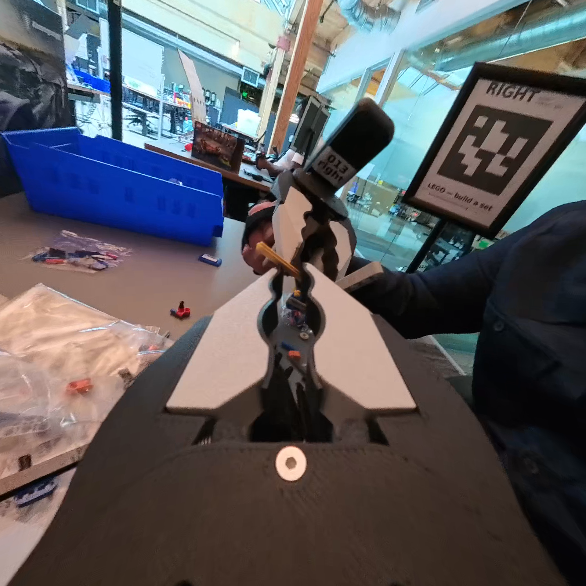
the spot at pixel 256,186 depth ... 1.54 meters
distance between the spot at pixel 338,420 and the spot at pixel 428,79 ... 4.84 meters
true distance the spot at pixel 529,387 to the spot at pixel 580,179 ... 3.16 meters
